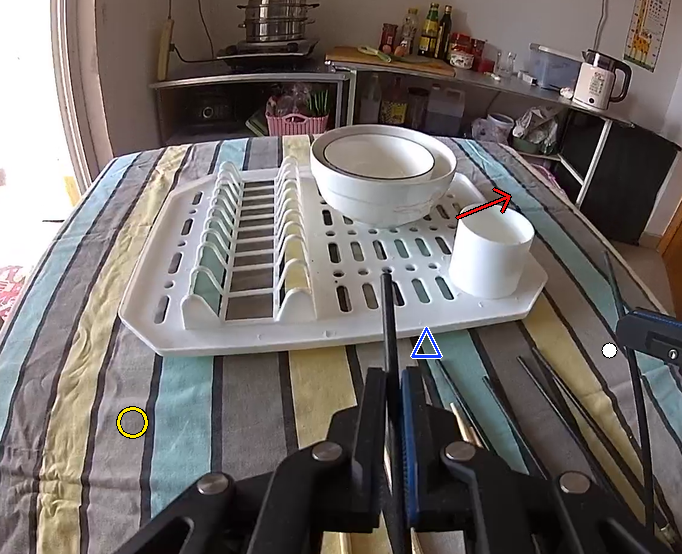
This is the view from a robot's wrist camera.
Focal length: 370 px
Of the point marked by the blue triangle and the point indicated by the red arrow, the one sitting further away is the point indicated by the red arrow.
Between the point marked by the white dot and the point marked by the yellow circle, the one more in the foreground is the point marked by the yellow circle.
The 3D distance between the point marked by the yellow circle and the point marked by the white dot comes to 0.410 meters.
